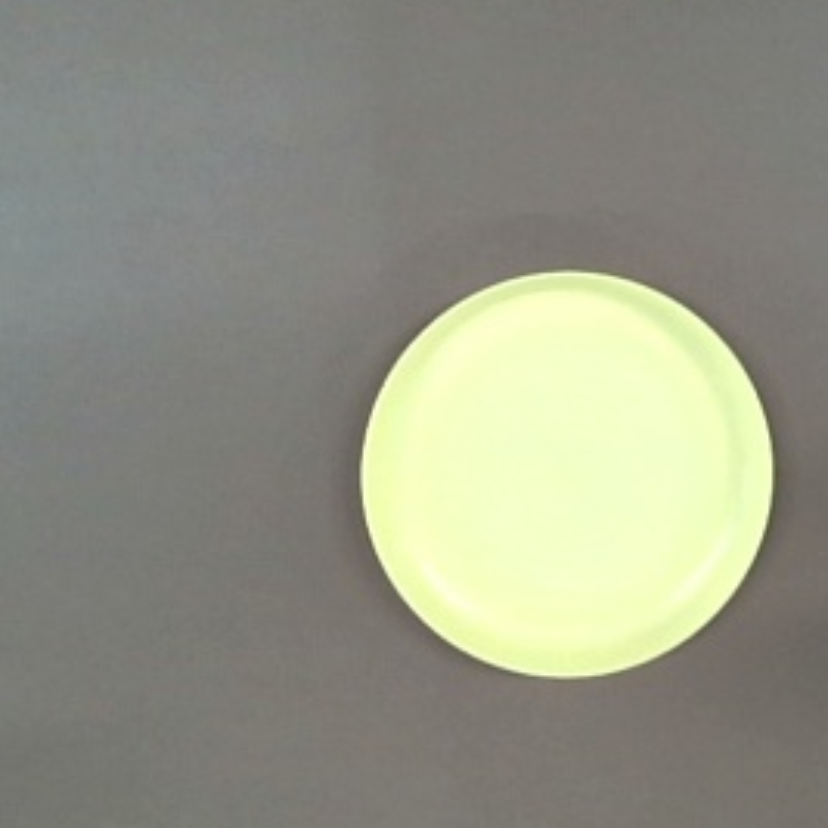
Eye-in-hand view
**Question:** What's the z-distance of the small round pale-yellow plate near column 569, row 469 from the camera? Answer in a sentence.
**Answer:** The camera sees the small round pale-yellow plate near column 569, row 469 at a depth of 0.548 m.

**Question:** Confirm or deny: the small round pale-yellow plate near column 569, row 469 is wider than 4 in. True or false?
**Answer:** True.

